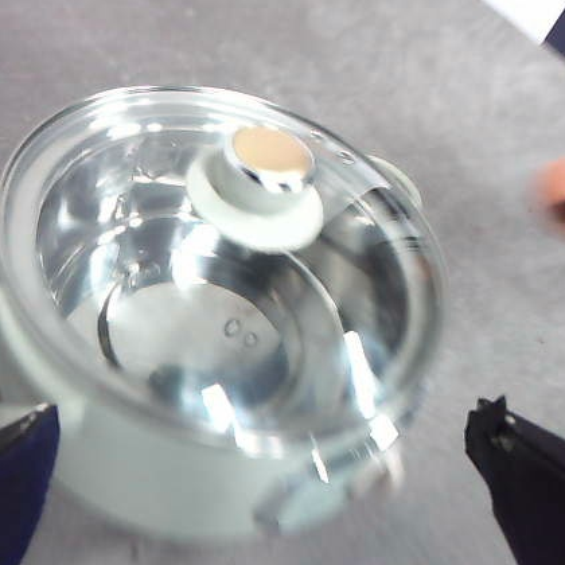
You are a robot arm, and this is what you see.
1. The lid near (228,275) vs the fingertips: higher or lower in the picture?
Higher.
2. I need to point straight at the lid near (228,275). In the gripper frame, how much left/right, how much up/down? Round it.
Left: 3 cm, down: 7 cm.
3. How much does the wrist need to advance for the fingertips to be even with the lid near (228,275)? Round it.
31 cm.
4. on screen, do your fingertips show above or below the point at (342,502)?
Above.
